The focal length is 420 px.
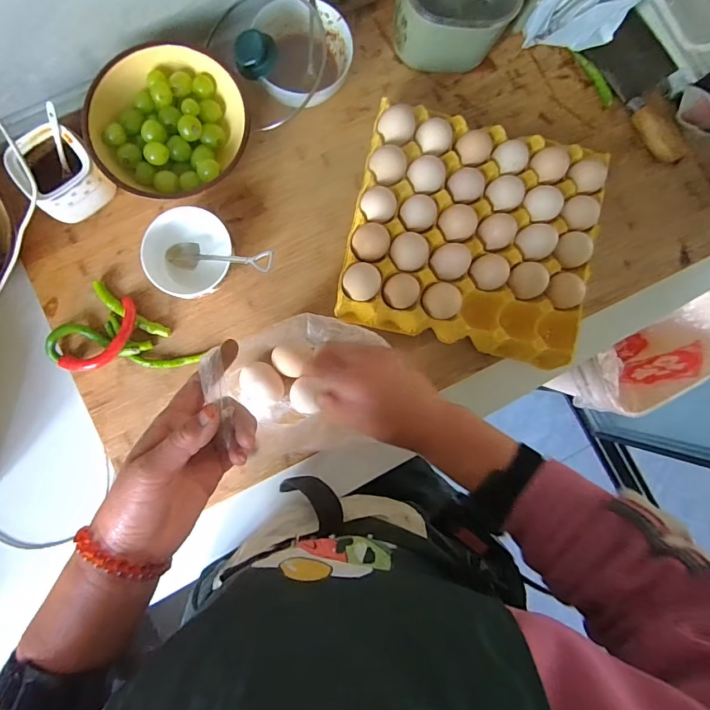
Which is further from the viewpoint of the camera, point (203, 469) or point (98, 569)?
point (203, 469)

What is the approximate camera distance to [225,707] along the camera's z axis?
7.12 inches

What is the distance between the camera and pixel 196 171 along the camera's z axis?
0.46 m

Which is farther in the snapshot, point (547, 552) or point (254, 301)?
point (254, 301)

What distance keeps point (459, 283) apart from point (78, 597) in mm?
456

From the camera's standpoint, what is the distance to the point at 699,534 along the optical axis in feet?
4.92

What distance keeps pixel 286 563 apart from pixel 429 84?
0.59m

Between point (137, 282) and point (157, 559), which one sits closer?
point (157, 559)

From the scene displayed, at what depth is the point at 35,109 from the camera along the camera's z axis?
454mm

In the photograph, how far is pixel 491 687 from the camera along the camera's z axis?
0.20 m

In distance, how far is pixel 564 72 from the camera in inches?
22.57

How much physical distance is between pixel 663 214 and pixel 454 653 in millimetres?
629

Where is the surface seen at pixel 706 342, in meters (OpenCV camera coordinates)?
(0.611, -0.030, 0.798)

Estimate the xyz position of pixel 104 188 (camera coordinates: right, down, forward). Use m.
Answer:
(-0.292, -0.196, 0.453)

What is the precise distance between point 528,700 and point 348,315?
0.40m

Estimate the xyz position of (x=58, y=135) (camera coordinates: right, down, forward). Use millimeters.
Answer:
(-328, -244, 420)

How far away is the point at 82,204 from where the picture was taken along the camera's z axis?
0.45 meters

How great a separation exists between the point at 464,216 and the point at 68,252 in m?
0.49

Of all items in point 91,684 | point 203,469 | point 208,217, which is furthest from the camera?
point 208,217

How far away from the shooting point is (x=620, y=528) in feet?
1.03

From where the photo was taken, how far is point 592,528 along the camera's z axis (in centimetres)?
32.2

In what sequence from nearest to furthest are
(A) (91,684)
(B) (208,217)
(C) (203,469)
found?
(A) (91,684) < (C) (203,469) < (B) (208,217)

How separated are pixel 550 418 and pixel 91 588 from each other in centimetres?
137.4
